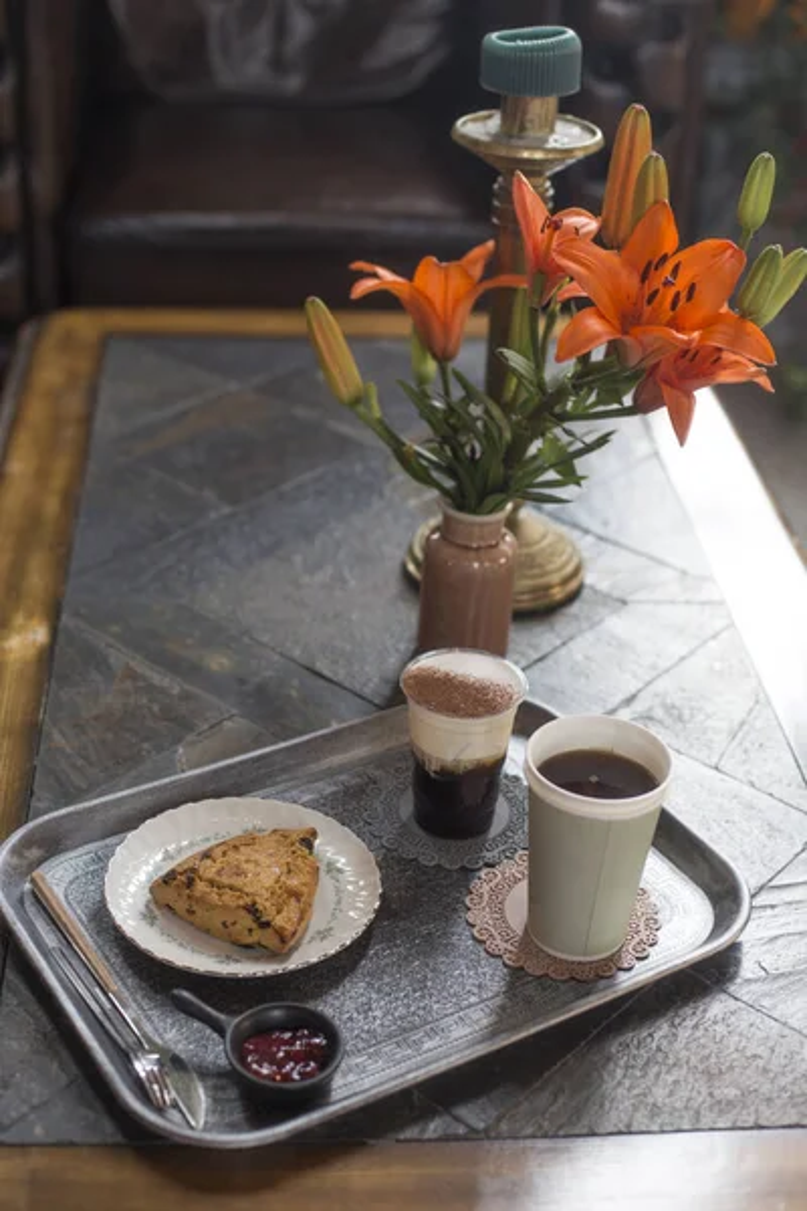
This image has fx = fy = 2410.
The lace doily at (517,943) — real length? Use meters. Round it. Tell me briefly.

around 0.1 meters

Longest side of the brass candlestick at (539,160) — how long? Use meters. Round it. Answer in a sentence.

It's 0.4 meters long.

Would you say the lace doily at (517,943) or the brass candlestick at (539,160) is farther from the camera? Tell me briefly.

Probably the brass candlestick.

